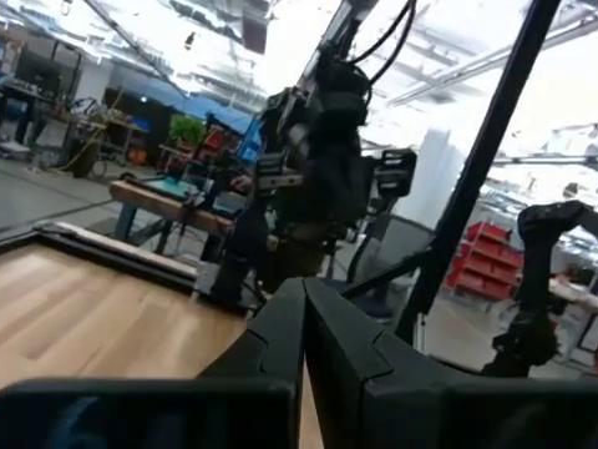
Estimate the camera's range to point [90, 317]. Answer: 534mm
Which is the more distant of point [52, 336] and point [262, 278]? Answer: point [262, 278]
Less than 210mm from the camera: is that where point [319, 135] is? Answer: no
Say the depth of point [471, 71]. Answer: 4612mm
